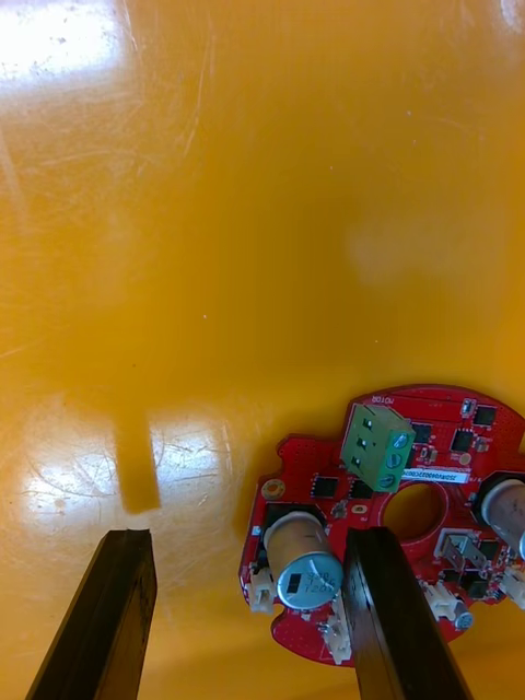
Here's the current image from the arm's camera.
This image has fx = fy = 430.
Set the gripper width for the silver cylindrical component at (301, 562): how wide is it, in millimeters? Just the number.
15
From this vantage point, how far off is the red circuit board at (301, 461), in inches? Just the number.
4
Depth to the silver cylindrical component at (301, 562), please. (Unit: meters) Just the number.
0.09
